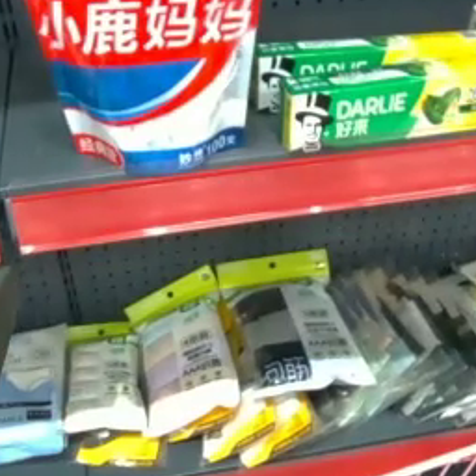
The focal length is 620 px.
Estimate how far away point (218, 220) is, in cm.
44.3
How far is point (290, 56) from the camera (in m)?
0.470
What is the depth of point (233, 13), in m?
0.379
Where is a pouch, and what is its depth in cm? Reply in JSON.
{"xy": [147, 60], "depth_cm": 38.2}
